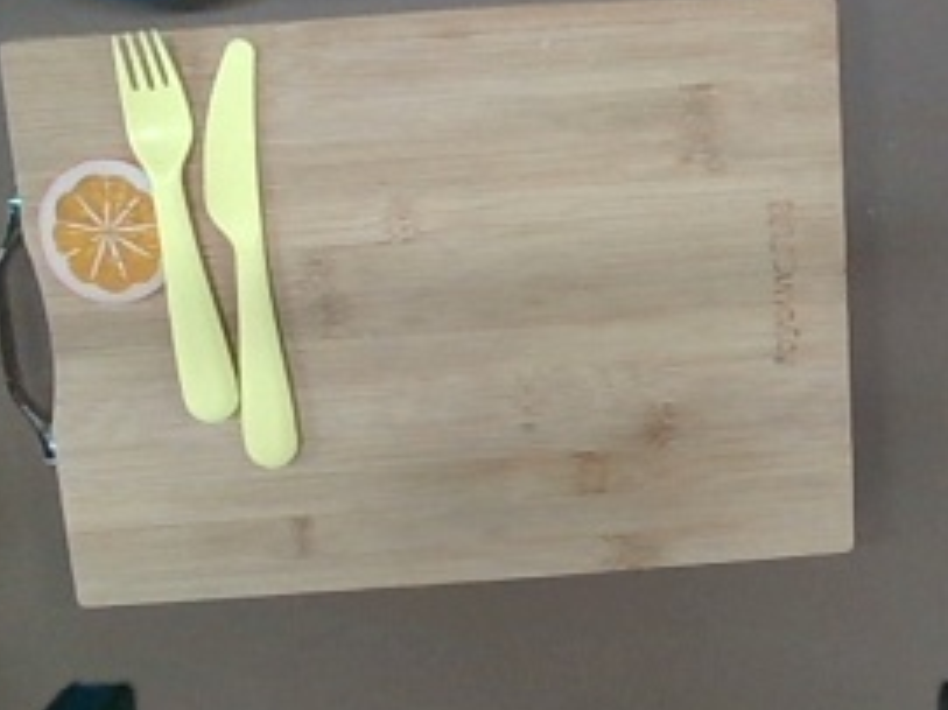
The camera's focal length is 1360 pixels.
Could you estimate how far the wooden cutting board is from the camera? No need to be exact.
approx. 545 mm

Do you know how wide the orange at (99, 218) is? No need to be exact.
approx. 46 mm

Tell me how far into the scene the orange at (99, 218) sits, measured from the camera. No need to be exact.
approx. 534 mm

